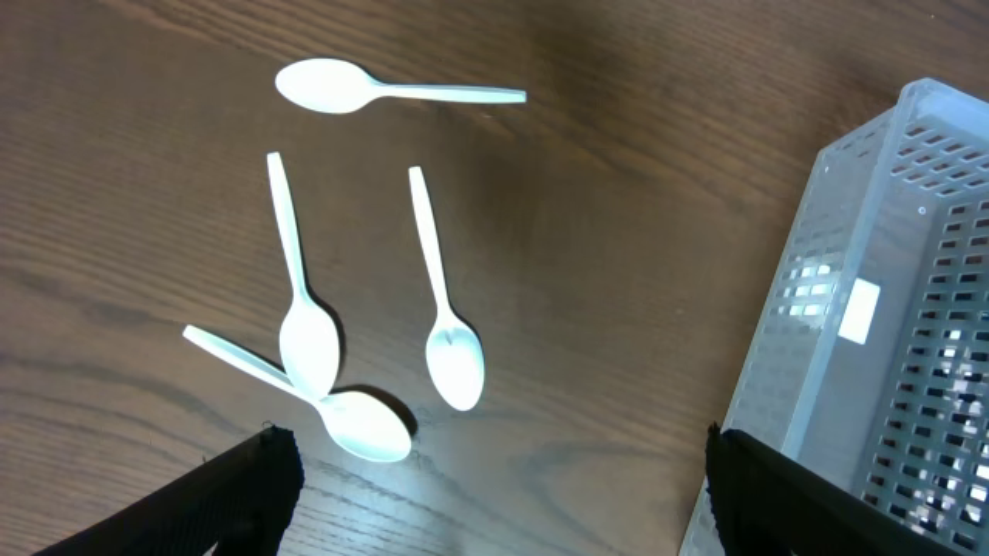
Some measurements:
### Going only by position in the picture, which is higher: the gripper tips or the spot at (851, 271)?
The spot at (851, 271) is higher in the picture.

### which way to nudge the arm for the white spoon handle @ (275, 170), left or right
It's left for the white spoon handle @ (275, 170).

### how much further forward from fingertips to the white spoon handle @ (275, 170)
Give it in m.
About 0.268 metres.

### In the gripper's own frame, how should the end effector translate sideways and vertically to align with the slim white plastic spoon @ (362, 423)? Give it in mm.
Shift 90 millimetres to the left and 158 millimetres down.

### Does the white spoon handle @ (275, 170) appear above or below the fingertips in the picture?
In the picture, the white spoon handle @ (275, 170) is above the fingertips.

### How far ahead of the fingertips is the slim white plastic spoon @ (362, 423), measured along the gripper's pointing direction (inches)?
7.1 inches or so.

